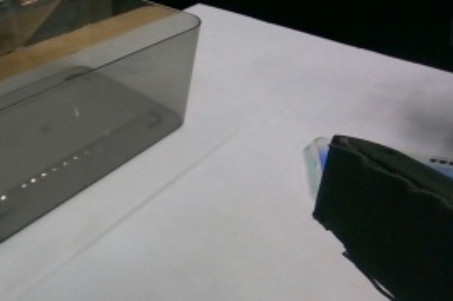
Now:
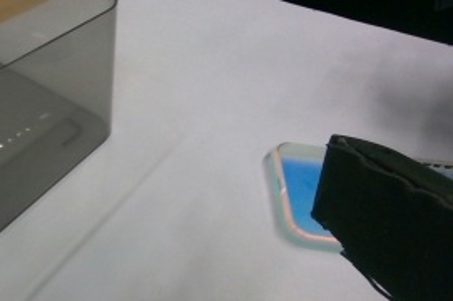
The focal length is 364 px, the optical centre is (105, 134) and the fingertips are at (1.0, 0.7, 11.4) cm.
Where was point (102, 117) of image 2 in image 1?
[177, 112]
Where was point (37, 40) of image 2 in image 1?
[131, 50]
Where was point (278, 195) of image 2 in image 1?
[314, 172]
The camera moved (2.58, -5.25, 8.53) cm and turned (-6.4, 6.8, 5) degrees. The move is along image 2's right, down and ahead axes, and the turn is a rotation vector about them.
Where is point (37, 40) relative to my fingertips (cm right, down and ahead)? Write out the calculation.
Match in image 1: (131, 50)
Lens distortion: small
Corrected for the turn = (131, 50) rotated by (6.4, -6.8, -5) degrees = (78, 6)
Parallax in x = 78 − 37 = 41 px
Pixels from centre = 78 − 105 = -27 px
Depth = (focal length × move right − pixels from centre × move ahead) / parallax = (364 × 2.58 − (-27) × 8.53) / 41 = (939.12 − (-230.31)) / 41 = 1169.43 / 41 = 28.5 cm
Right of the camera = (x − centre x) × depth / focal length = (37 − 105) × 28.5 / 364 = -5.3 cm
Down from the camera = (y − centre y) × depth / focal length = (40 − 134) × 28.5 / 364 = -7.4 cm
From the fingertips = (right, down, depth) − fingertips = (-5.3, -7.4, 28.5) − (1.0, 0.7, 11.4) = (-6.3, -8.1, 17.1) cm
Between the fingers? no
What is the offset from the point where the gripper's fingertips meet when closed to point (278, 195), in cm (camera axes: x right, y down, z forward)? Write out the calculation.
Match in image 1: (314, 172)
Lens distortion: small
Corrected for the turn = (314, 172) rotated by (6.4, -6.8, -5) degrees = (260, 115)
Parallax in y = 115 − 195 = -80 px
Pixels from centre = 115 − 134 = -19 px
Depth = (focal length × move down − pixels from centre × move ahead) / parallax = (364 × (-5.25) − (-19) × 8.53) / (-80) = (-1911 − (-162.07)) / (-80) = -1748.93 / (-80) = 21.9 cm
Right of the camera = (x − centre x) × depth / focal length = (278 − 105) × 21.9 / 364 = 10.4 cm
Down from the camera = (y − centre y) × depth / focal length = (195 − 134) × 21.9 / 364 = 3.7 cm
From the fingertips = (right, down, depth) − fingertips = (10.4, 3.7, 21.9) − (1.0, 0.7, 11.4) = (9.4, 3.0, 10.5) cm
Between the fingers? no
